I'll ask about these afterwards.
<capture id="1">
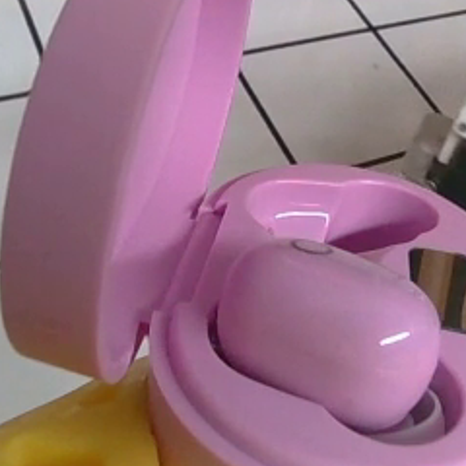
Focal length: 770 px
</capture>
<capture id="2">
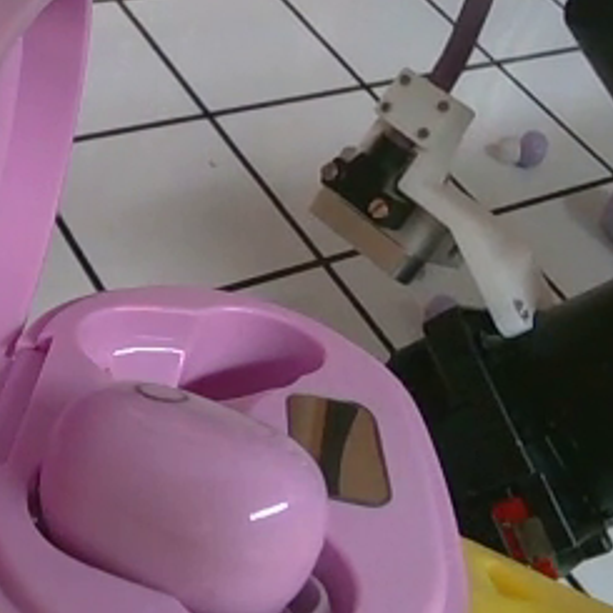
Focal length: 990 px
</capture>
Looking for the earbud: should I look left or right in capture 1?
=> right
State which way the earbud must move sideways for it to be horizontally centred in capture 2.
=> right
